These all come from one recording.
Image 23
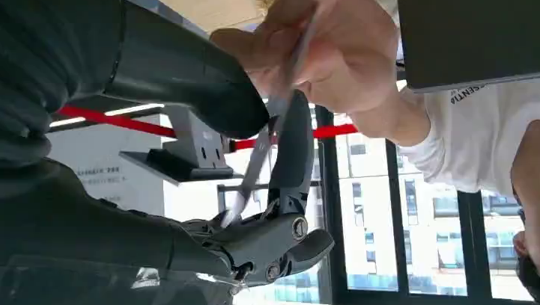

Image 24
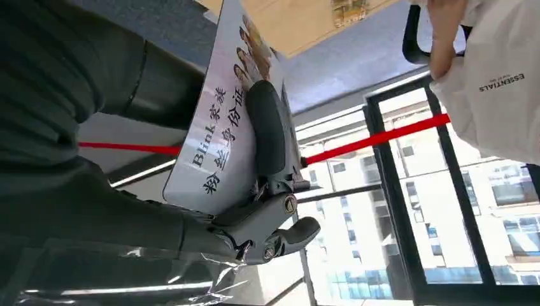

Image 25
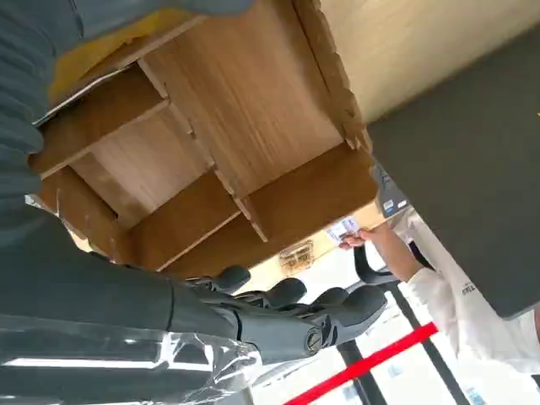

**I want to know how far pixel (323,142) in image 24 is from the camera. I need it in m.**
Approximately 3.85 m

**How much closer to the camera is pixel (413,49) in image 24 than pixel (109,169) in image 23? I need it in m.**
2.05 m

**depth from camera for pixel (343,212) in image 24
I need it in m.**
Approximately 3.33 m

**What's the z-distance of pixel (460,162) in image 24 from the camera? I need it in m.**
Approximately 2.64 m

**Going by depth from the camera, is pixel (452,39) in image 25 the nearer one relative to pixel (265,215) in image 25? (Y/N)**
N

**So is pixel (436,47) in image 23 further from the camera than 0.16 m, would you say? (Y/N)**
Y

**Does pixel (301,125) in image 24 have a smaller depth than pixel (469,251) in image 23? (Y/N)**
N

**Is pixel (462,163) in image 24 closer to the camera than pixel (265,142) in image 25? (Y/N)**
N

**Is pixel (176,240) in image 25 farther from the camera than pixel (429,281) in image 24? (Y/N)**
N

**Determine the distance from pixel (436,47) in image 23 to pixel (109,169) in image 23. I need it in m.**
Approximately 3.18 m

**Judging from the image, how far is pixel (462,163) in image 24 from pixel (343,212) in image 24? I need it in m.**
Approximately 1.34 m

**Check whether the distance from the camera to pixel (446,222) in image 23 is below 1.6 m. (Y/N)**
N

